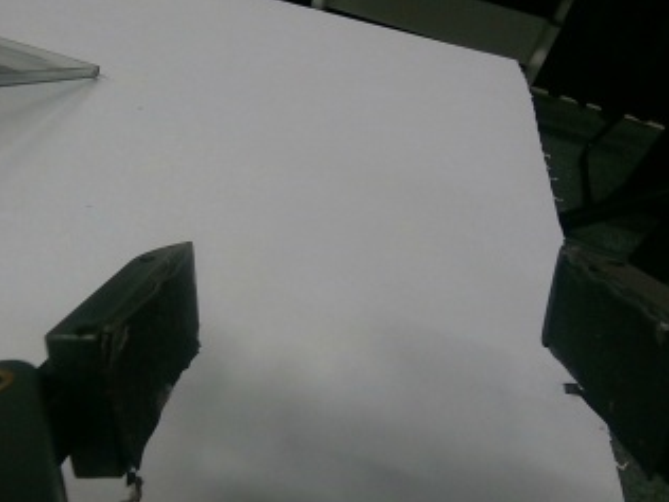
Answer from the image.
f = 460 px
The image puts the surface at [600, 168] at a depth of 158.8 cm.
Checking the surface at [229, 378] against the surface at [261, 106], the farther from the camera turns out to be the surface at [261, 106].
For the surface at [272, 64] versus the surface at [473, 189], the deeper object is the surface at [272, 64].
